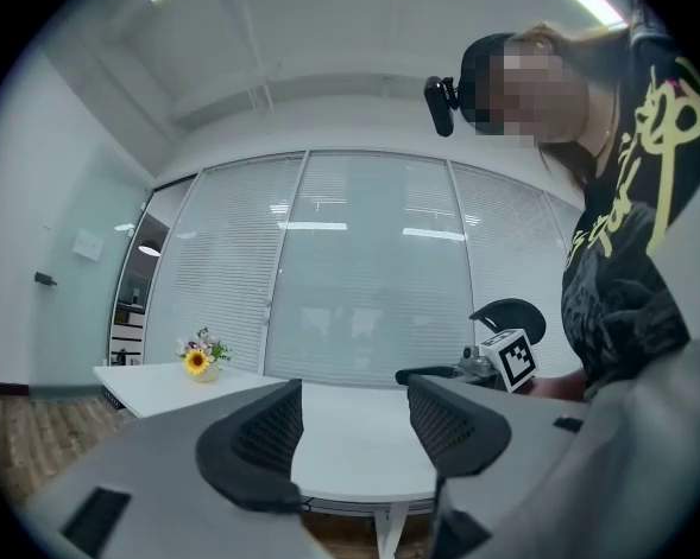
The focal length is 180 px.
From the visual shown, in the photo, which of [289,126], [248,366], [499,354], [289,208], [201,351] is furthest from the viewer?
[289,126]

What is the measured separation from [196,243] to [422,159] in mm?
1788

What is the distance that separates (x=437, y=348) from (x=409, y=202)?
870 mm

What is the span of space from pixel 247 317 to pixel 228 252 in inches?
18.19

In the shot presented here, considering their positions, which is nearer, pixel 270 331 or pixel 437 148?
pixel 270 331

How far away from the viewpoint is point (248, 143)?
1359 millimetres

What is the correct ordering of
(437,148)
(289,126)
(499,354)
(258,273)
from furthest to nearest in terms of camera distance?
(289,126), (437,148), (258,273), (499,354)

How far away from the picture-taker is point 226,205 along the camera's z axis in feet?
3.79

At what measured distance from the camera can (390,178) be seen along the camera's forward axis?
3.685ft

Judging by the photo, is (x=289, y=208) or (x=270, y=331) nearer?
(x=270, y=331)

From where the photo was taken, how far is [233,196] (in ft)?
3.87

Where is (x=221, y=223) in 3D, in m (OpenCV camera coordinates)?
(-0.913, -0.405, 1.105)

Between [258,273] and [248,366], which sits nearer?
[248,366]

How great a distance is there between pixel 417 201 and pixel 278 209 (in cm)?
89.7

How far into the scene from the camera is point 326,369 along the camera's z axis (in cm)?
79.7

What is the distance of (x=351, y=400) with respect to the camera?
1.963ft

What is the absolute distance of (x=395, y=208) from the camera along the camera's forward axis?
1045 mm

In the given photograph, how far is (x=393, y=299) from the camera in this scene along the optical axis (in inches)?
34.64

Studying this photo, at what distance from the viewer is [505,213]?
1.02 meters

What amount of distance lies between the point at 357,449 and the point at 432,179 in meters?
1.46

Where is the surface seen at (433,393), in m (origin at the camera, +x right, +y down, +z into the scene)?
(0.038, 0.052, 0.069)

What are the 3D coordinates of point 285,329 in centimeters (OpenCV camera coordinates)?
(-32.7, 25.2, 86.4)

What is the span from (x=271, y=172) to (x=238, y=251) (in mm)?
686
